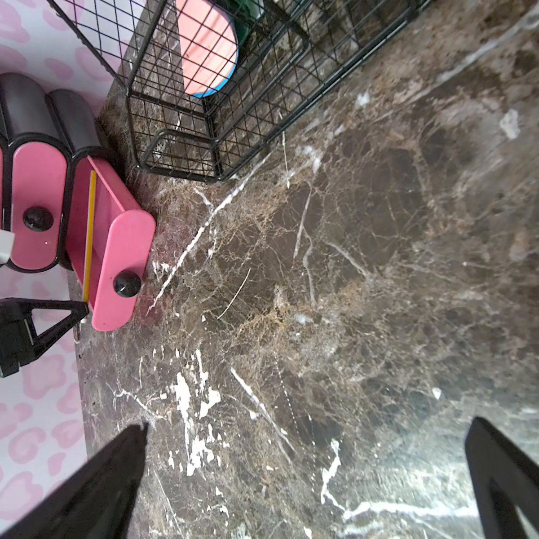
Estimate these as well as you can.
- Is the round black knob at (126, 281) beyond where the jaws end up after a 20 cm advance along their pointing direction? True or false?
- True
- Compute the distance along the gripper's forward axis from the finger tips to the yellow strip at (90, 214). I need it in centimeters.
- 34 cm
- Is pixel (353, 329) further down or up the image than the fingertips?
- Up
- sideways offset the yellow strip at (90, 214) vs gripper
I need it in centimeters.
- 28 cm left
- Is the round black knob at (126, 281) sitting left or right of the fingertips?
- Left
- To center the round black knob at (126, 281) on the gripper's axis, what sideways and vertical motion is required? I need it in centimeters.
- 20 cm left; 9 cm down
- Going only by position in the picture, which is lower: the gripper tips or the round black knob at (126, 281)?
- The gripper tips
